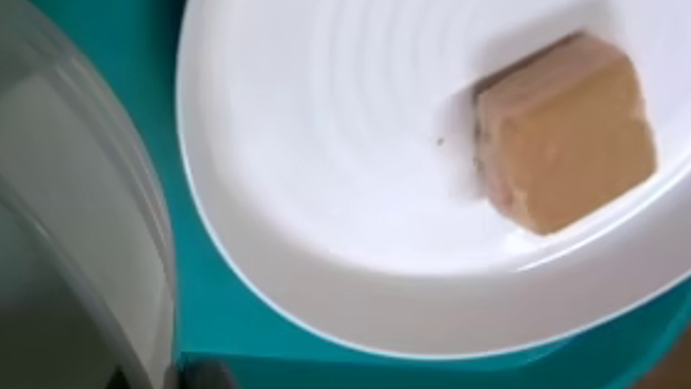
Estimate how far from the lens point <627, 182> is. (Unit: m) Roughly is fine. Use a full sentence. The distance from the camera to point <627, 182> is 0.22 metres.
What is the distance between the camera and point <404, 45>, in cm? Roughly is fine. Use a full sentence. The z-distance from the camera to point <404, 45> is 20 centimetres.
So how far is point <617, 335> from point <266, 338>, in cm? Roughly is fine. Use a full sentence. From point <617, 335> to point <266, 338> it is 12 centimetres.
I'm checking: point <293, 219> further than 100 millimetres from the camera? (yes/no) yes
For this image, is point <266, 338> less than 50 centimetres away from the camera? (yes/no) yes
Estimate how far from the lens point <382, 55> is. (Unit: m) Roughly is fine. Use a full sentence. Point <382, 55> lies at roughly 0.20 metres from the camera.
